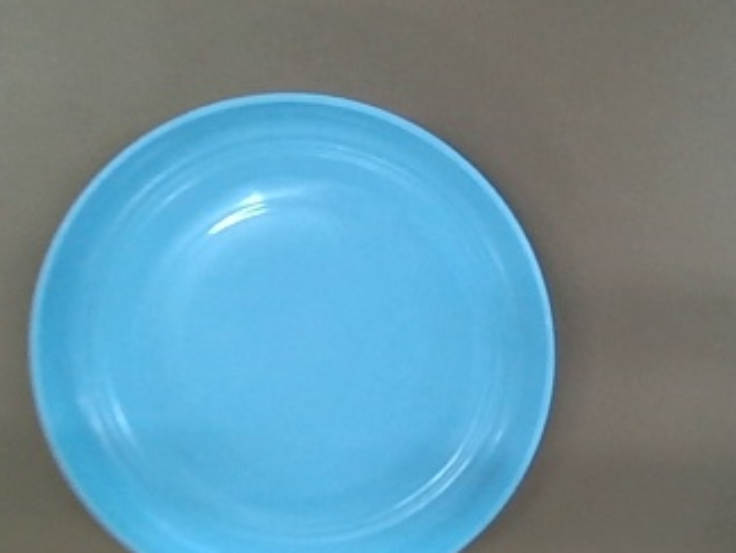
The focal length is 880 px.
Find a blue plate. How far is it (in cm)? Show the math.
Position in the image: (295, 336)
Edge pixels: (30, 349), (553, 349)
Size in the image = 553 - 30 = 523 px
Actual size ≈ 20.3 cm
Distance = focal length * actual size / size in the image = 880 * 20.3 / 523 = 34.2 cm
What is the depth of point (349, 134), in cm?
33.6
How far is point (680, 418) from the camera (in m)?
0.366
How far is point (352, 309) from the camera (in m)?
0.351
